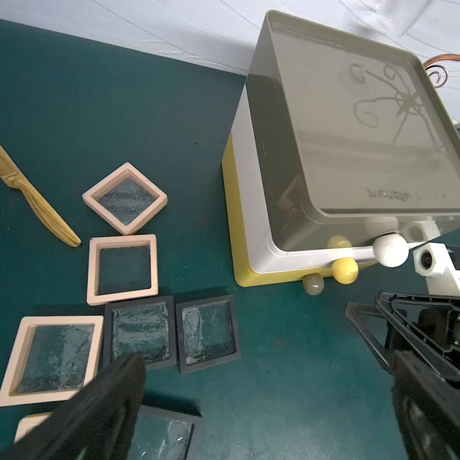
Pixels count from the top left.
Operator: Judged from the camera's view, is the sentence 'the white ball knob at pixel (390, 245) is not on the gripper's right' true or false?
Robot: false
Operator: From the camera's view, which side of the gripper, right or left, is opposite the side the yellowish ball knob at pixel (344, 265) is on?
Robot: left
